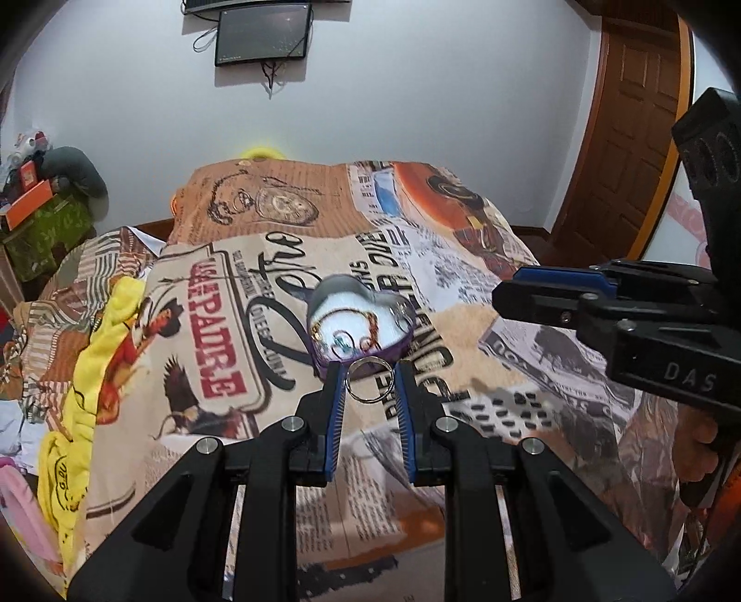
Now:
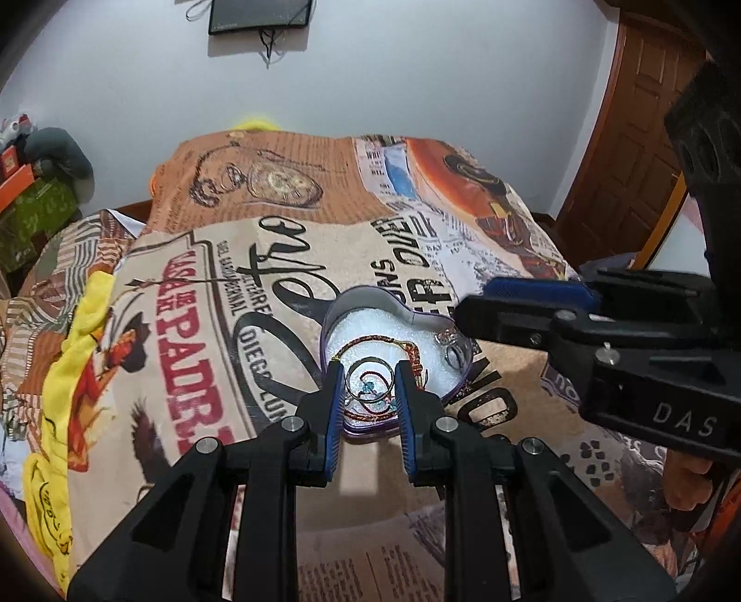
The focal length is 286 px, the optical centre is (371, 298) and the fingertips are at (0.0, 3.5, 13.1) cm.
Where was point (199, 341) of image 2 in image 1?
[221, 315]
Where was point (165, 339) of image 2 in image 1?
[195, 314]
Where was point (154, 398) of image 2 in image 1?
[185, 353]
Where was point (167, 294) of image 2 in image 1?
[196, 285]
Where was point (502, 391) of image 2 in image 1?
[442, 348]
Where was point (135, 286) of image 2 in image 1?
[166, 282]
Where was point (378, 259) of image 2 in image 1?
[355, 260]
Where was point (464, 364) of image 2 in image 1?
[412, 329]
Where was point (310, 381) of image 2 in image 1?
[300, 343]
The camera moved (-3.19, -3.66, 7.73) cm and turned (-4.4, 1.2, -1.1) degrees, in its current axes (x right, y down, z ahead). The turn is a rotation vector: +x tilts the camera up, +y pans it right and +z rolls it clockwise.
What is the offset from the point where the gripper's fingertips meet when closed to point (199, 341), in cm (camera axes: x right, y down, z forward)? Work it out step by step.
Match in image 1: (221, 315)
Lens distortion: too large to triangulate
Estimated depth ≈ 17.9 cm
Right of the camera ≈ -12.5 cm
Down from the camera ≈ 3.1 cm
From the fingertips = (right, down, depth) - fingertips = (-12.5, 3.1, 17.9) - (0.0, 3.5, 13.1) = (-12.5, -0.4, 4.8) cm
Would the fingertips close on that exact spot? no
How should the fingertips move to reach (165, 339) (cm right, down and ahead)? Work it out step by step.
Match in image 1: (195, 314)
Lens distortion: too large to triangulate
Estimated depth ≈ 16.8 cm
Right of the camera ≈ -15.1 cm
Down from the camera ≈ 3.0 cm
From the fingertips = (right, down, depth) - fingertips = (-15.1, 3.0, 16.8) - (0.0, 3.5, 13.1) = (-15.1, -0.5, 3.7) cm
Would the fingertips close on that exact spot? no
